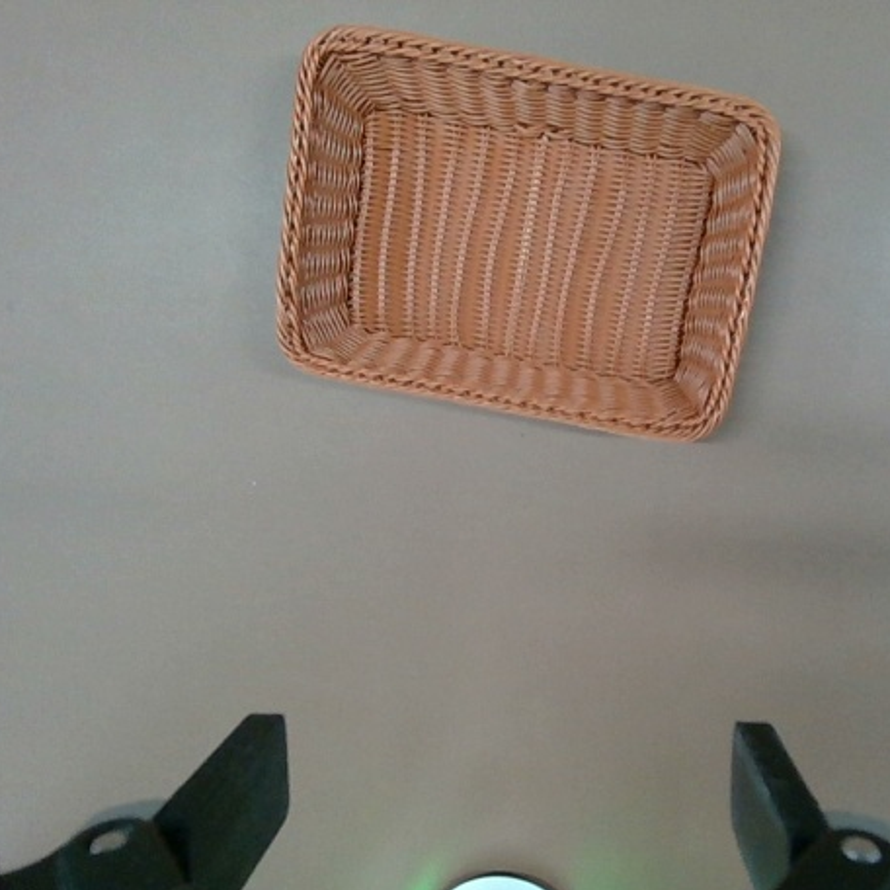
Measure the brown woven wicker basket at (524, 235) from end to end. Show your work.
Real span ≈ 34.0 cm
Opposite edges: (287, 191), (754, 278)
Apparent span = √((754 - 287)² + (278 - 191)²) = 475 px
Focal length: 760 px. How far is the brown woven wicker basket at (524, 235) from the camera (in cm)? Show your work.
Depth = focal length · real span / apparent span = 760 · 34.0 / 475 = 54.4 cm
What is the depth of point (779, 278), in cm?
59.9
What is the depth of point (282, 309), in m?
0.56
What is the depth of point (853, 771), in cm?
68.4
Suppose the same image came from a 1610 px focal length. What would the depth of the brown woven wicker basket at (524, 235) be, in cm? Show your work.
Depth = focal length · real span / apparent span = 1610 · 34.0 / 475 = 115.2 cm
